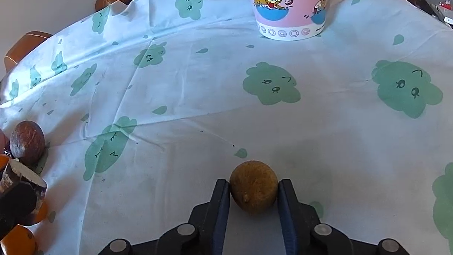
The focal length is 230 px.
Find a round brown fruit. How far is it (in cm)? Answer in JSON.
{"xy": [253, 182], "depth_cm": 11.2}
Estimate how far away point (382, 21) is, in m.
0.18
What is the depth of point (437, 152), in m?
0.11
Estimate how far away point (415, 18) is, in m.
0.16
